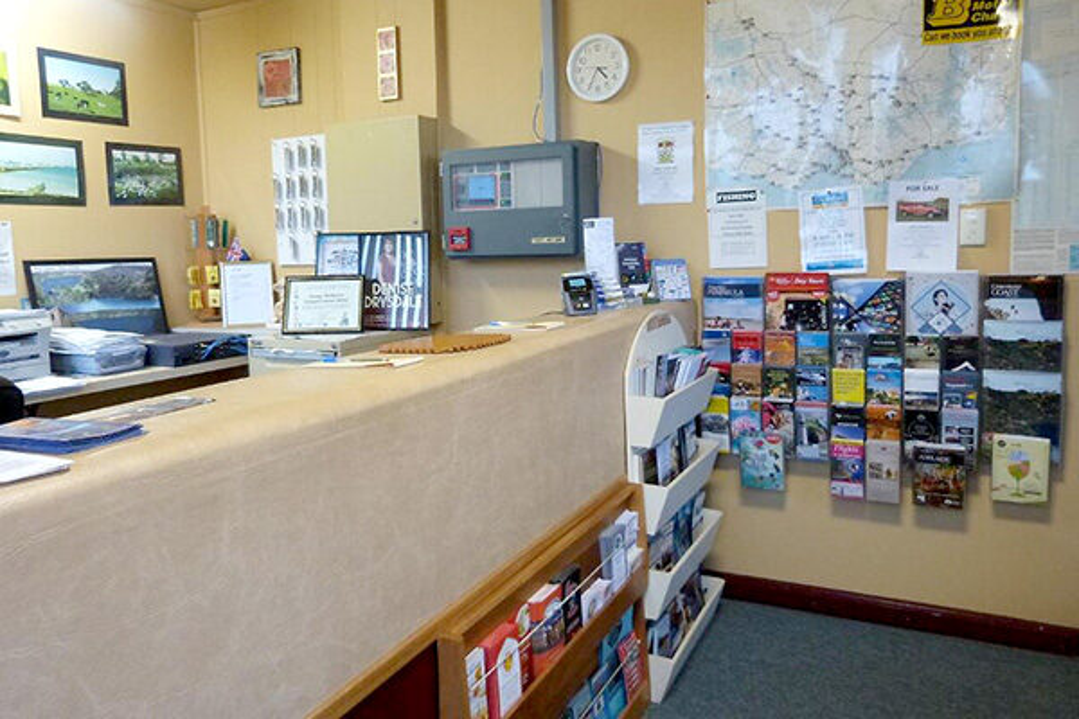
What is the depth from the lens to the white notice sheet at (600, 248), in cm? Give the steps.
Edges: (599, 216), (604, 288)
Real size across the view ≈ 24.4 cm
Size in the image = √((604 − 599)² + (288 − 216)²) = 72 px
Focal length ≈ 830 px
Distance from the camera = focal length × real size / size in the image = 830 × 24.4 / 72 = 281.3 cm
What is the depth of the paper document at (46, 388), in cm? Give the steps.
Edges: (21, 391), (85, 380)
Real size across the view ≈ 21.7 cm
Size in the image = √((85 − 21)² + (391 − 380)²) = 65 px
Distance from the camera = focal length × real size / size in the image = 830 × 21.7 / 65 = 277.1 cm
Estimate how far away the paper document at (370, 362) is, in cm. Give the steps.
Edges: (304, 365), (421, 361)
Real size across the view ≈ 22.8 cm
Size in the image = √((421 − 304)² + (365 − 361)²) = 117 px
Distance from the camera = focal length × real size / size in the image = 830 × 22.8 / 117 = 161.7 cm
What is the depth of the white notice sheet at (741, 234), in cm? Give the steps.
Edges: (737, 188), (737, 269)
Real size across the view ≈ 28.8 cm
Size in the image = 269 − 188 = 81 px
Distance from the camera = focal length × real size / size in the image = 830 × 28.8 / 81 = 295.1 cm
